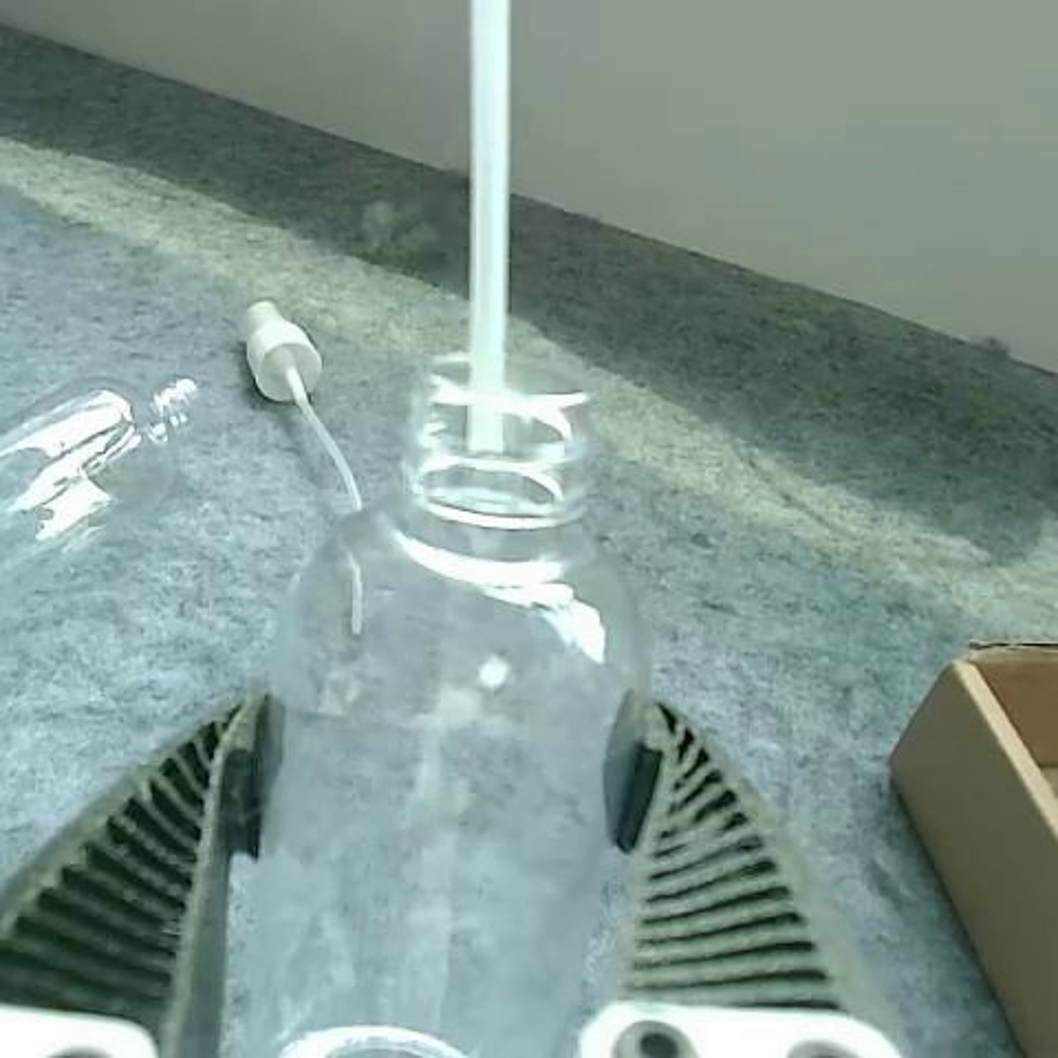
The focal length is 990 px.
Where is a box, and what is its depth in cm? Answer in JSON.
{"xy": [1006, 816], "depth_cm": 20.2}
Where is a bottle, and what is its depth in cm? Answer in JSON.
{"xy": [444, 708], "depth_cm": 11.1}
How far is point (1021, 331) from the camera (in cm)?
39.5
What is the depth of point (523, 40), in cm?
43.6
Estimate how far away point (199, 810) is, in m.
0.104
